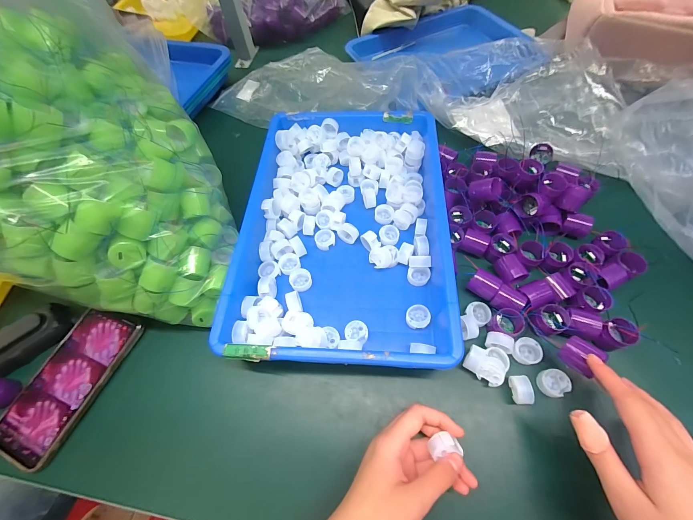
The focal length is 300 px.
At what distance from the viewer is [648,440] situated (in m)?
0.21

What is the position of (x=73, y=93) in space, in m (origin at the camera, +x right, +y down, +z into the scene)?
(-0.247, -0.150, 0.268)

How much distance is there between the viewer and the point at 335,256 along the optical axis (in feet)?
1.30

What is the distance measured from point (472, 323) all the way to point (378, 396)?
0.425ft

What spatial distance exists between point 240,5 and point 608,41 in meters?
0.67

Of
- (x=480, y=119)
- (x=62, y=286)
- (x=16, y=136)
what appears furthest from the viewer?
(x=480, y=119)

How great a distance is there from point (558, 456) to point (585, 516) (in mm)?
45

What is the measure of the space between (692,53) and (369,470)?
0.73 metres

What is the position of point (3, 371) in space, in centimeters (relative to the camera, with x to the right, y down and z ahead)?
(-38.2, 12.4, 33.0)

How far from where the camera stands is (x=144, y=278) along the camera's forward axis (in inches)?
11.69

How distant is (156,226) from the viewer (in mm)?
288

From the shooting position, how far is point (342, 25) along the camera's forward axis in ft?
2.42

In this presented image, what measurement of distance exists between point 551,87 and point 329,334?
1.679ft

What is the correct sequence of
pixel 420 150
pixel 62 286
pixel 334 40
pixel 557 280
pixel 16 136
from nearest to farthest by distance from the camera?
pixel 16 136 → pixel 62 286 → pixel 557 280 → pixel 420 150 → pixel 334 40

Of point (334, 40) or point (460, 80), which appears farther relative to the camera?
point (334, 40)

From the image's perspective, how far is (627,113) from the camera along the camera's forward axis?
36.6 centimetres

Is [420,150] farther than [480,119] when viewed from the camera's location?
No

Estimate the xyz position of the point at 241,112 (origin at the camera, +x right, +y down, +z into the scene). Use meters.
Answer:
(-0.194, -0.272, 0.548)

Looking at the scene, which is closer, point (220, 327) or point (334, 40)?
point (220, 327)

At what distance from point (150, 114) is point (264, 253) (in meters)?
0.20

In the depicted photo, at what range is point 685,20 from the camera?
444 millimetres

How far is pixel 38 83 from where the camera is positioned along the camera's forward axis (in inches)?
9.45

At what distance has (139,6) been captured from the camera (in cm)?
79.1
